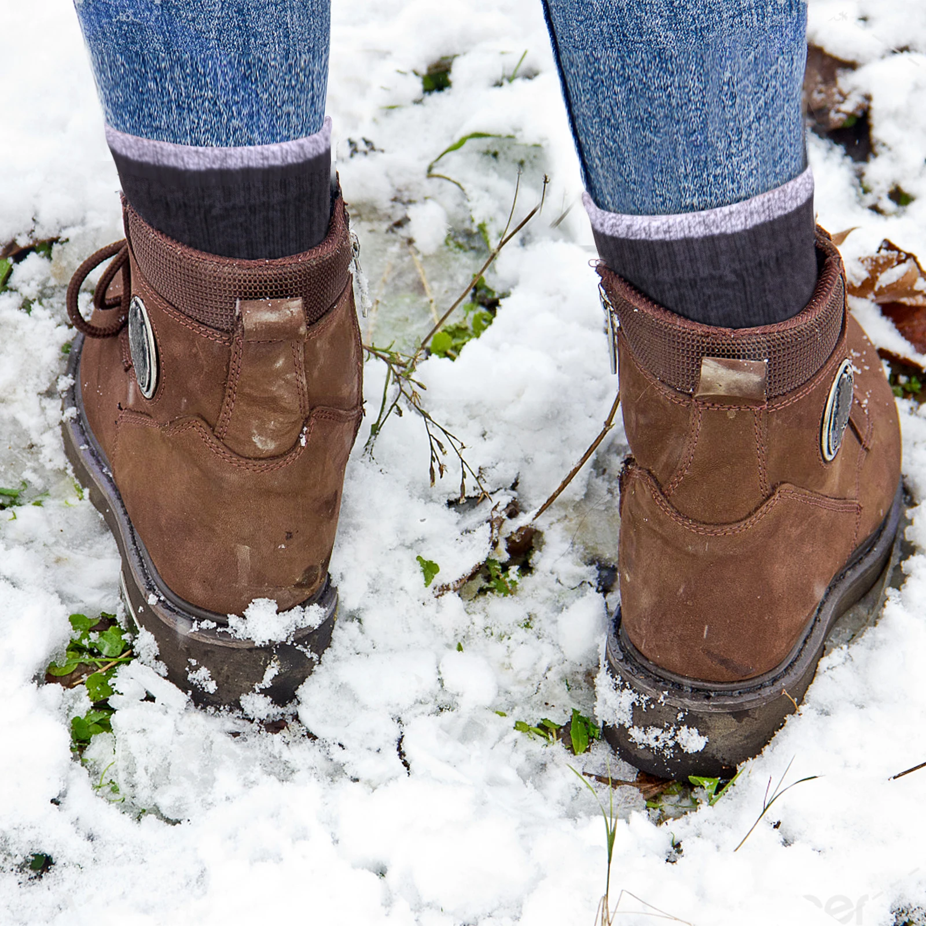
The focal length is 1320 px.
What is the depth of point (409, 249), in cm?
70.3
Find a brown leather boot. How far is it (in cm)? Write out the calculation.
Location: (739, 521)
Endpoints: (683, 776), (820, 231)
Size in the image = √((820 − 683)² + (776 − 231)²) = 562 px
Physical size ≈ 20.9 cm
Distance = focal length × physical size ÷ size in the image = 1320 × 20.9 ÷ 562 = 49.1 cm
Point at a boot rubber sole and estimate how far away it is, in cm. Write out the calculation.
Location: (178, 618)
Endpoints: (64, 396), (278, 704)
Size in the image = √((278 − 64)² + (704 − 396)²) = 375 px
Physical size ≈ 14.8 cm
Distance = focal length × physical size ÷ size in the image = 1320 × 14.8 ÷ 375 = 52.1 cm
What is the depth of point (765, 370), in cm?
44.4
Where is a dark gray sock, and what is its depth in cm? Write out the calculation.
Location: (720, 257)
Endpoints: (599, 254), (816, 257)
Size in the image = √((816 − 599)² + (257 − 254)²) = 217 px
Physical size ≈ 7.2 cm
Distance = focal length × physical size ÷ size in the image = 1320 × 7.2 ÷ 217 = 43.8 cm
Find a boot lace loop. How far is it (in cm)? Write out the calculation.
Location: (101, 291)
Endpoints: (90, 337), (117, 241)
Size in the image = √((117 − 90)² + (337 − 241)²) = 100 px
Physical size ≈ 4.2 cm
Distance = focal length × physical size ÷ size in the image = 1320 × 4.2 ÷ 100 = 55.4 cm
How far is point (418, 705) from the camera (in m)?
0.53
